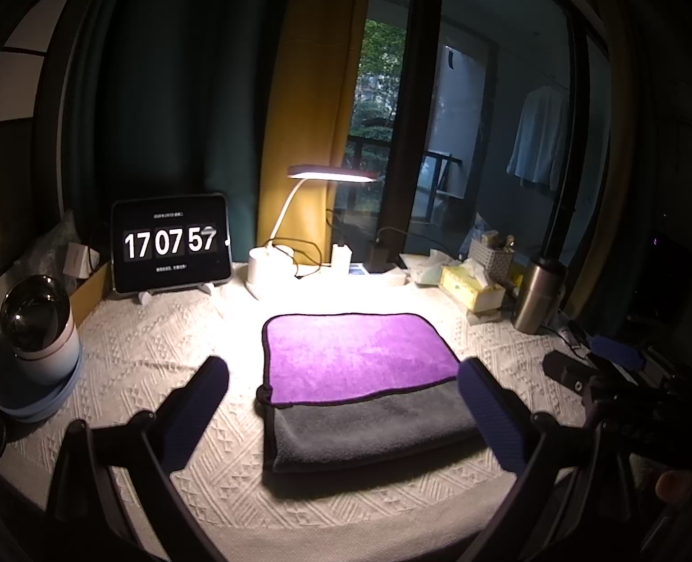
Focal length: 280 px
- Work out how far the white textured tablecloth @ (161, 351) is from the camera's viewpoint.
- approx. 331 mm
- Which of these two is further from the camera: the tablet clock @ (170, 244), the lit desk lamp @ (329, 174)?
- the tablet clock
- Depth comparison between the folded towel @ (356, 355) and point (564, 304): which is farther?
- point (564, 304)
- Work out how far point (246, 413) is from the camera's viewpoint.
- approx. 282 mm
